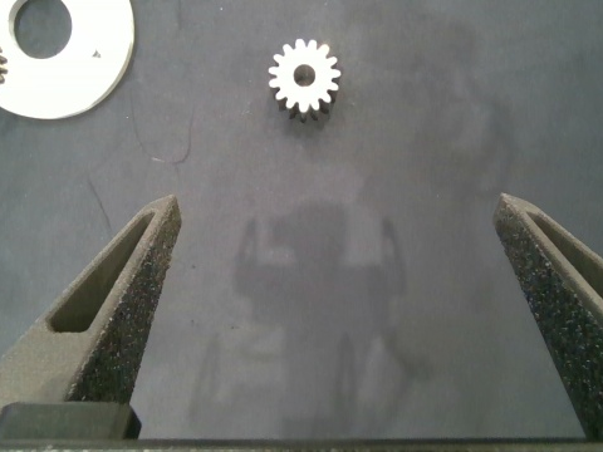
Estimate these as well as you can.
Input: Distance of the point at 373,91 from the lens? A rough figure will do.
Output: 31 cm.
Input: What's the depth to the point at 275,407? A rough figure will do.
Output: 33 cm.
Input: Would you say the point at 62,101 or the point at 569,320 is farther from the camera?
Output: The point at 62,101.
Input: Say how far the point at 275,407 is from the point at 425,363. A rough figure will do.
Output: 12 cm.
Input: does the point at 359,344 sit further than 60 cm away from the lens
Output: No.
Input: what is distance of the point at 425,363 to the camera
A rough figure will do.
Output: 32 cm.
